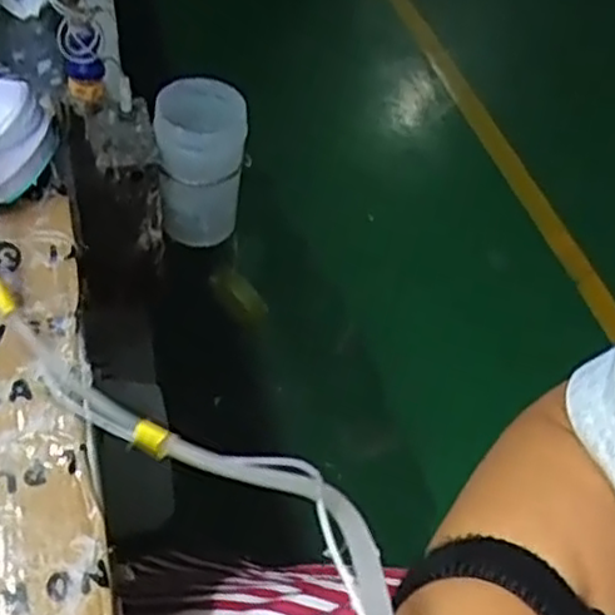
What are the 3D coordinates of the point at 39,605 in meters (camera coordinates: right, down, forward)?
(-0.109, 0.121, 0.331)

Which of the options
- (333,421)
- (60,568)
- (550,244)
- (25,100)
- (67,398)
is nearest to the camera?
(60,568)

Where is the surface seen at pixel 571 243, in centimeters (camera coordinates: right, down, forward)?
(63.7, -15.4, 195.4)

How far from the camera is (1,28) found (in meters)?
0.631

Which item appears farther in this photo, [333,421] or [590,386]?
[333,421]

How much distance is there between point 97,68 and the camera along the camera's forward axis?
57.6cm

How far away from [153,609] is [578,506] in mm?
355

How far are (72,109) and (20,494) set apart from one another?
1.055ft

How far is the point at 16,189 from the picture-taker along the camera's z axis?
0.475 meters

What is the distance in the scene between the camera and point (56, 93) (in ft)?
1.909

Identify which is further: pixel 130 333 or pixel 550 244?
pixel 550 244

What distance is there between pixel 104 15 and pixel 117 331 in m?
0.411

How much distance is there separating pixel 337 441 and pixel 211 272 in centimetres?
63.2

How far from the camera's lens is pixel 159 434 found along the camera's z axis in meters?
0.366

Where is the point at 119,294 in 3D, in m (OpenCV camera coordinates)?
(-0.164, -0.011, 0.714)

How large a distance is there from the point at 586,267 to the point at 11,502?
1681 millimetres

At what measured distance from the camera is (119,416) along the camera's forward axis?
0.381m

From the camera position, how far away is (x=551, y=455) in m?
0.289

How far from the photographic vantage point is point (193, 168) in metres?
0.675

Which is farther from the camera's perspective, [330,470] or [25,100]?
[330,470]

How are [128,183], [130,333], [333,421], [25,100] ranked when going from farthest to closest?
[333,421] → [130,333] → [128,183] → [25,100]

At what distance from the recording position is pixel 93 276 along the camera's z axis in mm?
686

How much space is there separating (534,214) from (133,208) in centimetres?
148.8
